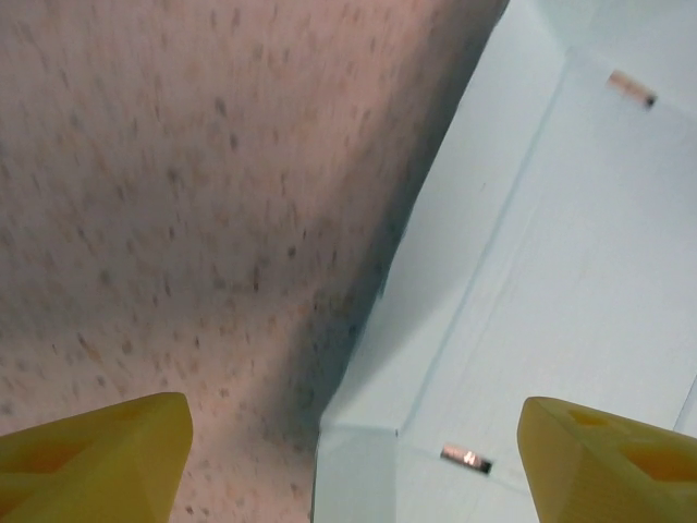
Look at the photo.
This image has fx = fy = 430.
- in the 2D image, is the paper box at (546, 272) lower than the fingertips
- No.
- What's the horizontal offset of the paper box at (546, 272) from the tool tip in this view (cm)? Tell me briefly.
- Should be 6.9cm to the right.
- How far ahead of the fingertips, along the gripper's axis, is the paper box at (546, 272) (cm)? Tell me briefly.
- Approx. 6.8cm.
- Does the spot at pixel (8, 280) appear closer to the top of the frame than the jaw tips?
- Yes.
